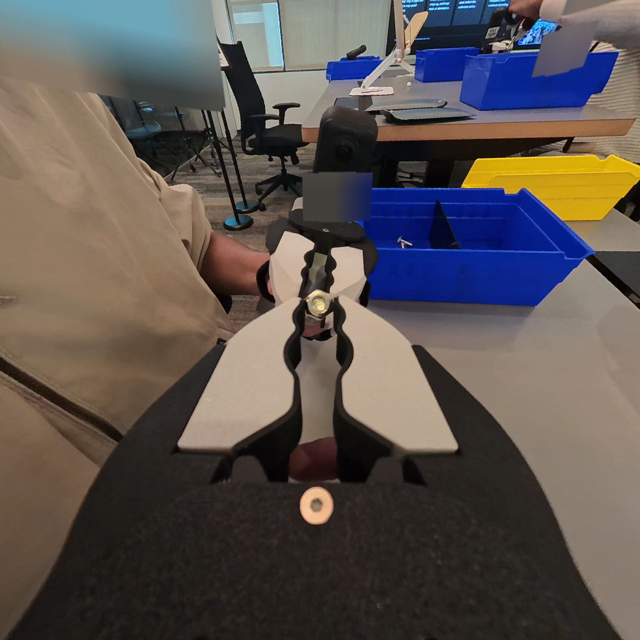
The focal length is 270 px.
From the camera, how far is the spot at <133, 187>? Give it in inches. 11.5 inches
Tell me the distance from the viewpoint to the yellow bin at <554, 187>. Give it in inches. 21.1 inches
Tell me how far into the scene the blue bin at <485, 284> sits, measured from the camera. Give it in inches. 15.3 inches
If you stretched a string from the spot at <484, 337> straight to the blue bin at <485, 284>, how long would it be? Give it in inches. 3.0 inches
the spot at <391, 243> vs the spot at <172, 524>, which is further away the spot at <391, 243>
